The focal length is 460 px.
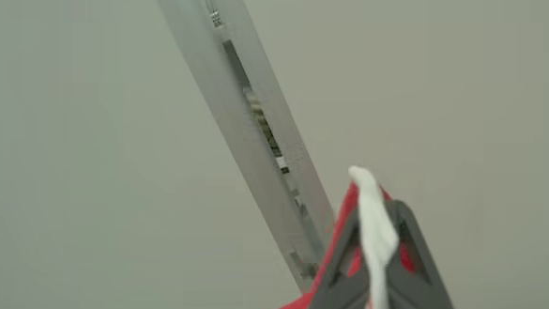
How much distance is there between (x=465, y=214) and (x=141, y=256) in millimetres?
395

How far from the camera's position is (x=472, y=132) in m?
0.414

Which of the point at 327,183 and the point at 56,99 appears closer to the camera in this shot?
the point at 327,183

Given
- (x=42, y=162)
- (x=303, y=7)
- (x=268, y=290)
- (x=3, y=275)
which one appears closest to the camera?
(x=303, y=7)

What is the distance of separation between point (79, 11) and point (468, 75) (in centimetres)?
40.2

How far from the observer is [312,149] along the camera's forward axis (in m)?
0.480

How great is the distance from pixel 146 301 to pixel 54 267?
0.134 m

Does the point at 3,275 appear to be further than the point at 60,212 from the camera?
Yes

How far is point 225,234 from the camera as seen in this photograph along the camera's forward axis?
55.3 centimetres

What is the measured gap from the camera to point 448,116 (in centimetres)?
41.8

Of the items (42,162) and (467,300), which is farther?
(42,162)

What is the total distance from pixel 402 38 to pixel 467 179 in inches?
5.85

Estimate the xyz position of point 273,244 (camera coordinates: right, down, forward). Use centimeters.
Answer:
(0.1, 10.3, 53.6)

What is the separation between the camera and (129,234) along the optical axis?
602 mm

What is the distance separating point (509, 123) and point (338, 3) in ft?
0.629

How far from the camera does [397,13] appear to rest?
0.410 meters

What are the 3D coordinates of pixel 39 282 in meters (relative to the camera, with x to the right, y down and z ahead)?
(-0.311, 0.174, 0.684)

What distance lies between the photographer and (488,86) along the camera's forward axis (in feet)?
1.301

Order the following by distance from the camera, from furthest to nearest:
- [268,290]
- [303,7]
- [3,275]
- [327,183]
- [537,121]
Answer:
[3,275], [268,290], [327,183], [303,7], [537,121]

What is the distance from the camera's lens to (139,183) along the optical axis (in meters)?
0.572

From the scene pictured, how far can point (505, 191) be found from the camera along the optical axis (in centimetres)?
41.7

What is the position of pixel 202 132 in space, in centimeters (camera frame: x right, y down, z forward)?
(-7.4, -2.2, 52.3)

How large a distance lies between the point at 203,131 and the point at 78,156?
0.167m
